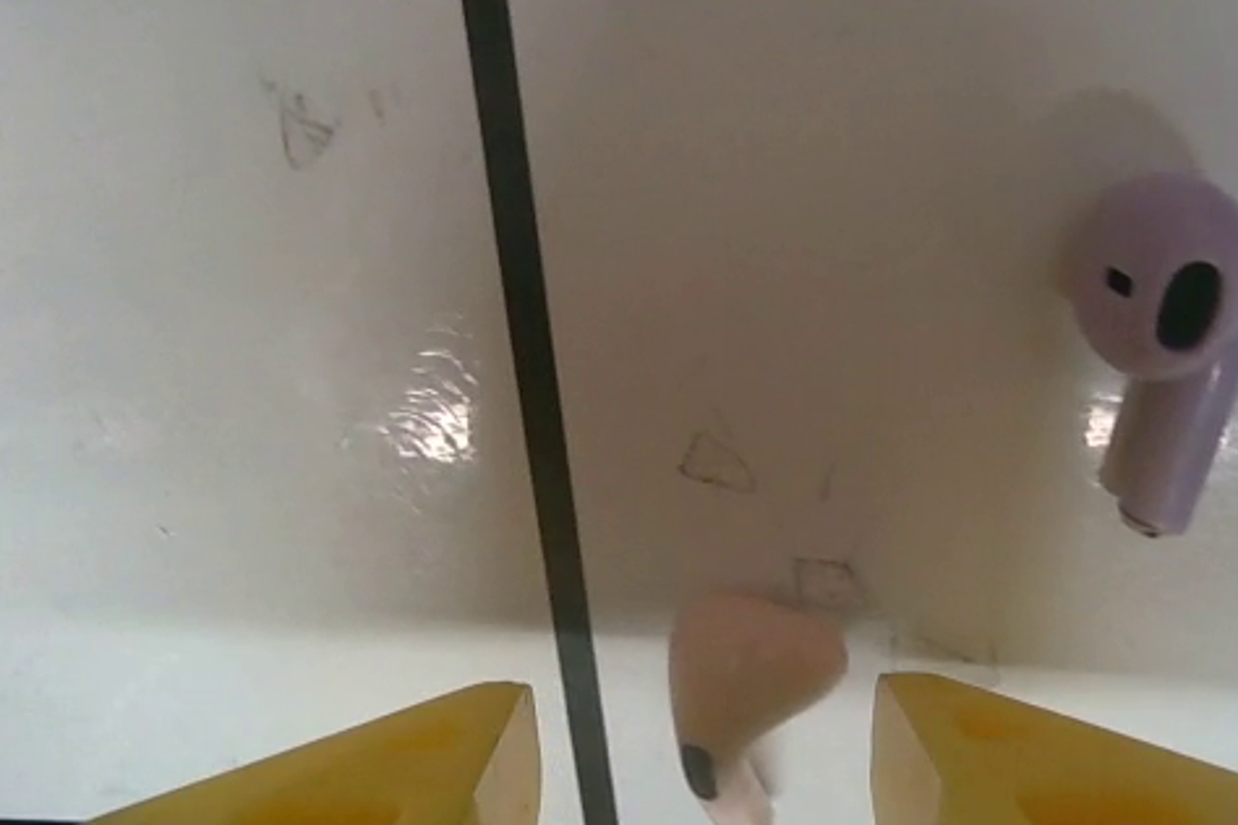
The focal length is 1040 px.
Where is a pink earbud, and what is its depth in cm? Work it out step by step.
Pixel: (748, 685)
Opposite edges: (693, 792), (780, 602)
Size in the image = √((780 - 693)² + (792 - 602)²) = 209 px
Actual size ≈ 1.9 cm
Distance from the camera = focal length · actual size / size in the image = 1040 · 1.9 / 209 = 9.5 cm
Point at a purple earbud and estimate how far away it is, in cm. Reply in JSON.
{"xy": [1166, 327], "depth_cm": 7.3}
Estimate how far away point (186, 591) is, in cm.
11.0
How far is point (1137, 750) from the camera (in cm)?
7.5
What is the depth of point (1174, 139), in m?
0.082
